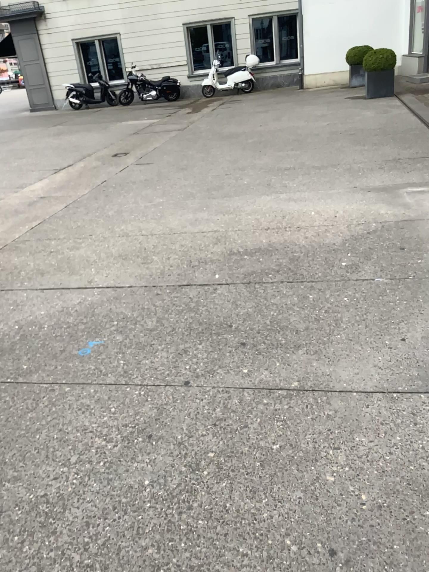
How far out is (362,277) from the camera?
10.6ft

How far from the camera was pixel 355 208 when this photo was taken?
15.2 feet

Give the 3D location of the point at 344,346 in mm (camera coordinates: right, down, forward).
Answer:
(696, 355, 2555)

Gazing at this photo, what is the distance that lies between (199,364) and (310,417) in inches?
27.9

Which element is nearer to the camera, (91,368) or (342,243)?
(91,368)

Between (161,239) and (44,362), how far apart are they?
192 centimetres

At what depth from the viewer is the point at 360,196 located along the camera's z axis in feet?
16.1

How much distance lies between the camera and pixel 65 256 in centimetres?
437

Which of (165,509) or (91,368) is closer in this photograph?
(165,509)

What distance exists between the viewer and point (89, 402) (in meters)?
2.41

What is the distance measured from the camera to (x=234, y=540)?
5.32 ft

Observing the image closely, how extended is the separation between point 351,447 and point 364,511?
0.98 ft

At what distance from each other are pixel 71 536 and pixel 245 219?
3.45 meters

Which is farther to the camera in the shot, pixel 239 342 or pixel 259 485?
pixel 239 342

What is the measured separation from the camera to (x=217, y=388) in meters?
2.37

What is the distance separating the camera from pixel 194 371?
2.53 metres

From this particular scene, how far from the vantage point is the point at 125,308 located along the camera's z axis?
3285 mm

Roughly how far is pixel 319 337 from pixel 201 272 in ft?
4.12

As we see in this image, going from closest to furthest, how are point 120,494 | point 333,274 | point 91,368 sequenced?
point 120,494 → point 91,368 → point 333,274

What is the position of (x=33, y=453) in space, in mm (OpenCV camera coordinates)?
(-803, 776, 2139)

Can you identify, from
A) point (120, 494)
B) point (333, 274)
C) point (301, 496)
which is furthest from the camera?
point (333, 274)

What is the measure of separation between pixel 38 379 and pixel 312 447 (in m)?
1.56

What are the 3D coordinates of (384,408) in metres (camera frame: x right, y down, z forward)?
(0.74, 0.56, 2.08)
